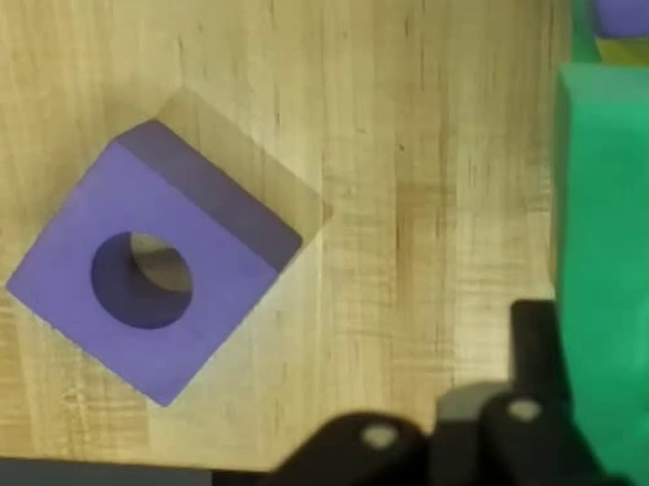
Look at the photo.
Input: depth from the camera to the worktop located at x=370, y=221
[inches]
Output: 14.9 in
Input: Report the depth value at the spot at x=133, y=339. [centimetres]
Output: 37.5 cm
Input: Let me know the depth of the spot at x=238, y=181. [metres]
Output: 0.385 m
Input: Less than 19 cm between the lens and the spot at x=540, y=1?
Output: No
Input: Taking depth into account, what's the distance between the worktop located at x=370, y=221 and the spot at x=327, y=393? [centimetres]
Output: 7.9 cm
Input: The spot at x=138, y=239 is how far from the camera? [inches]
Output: 15.8 in
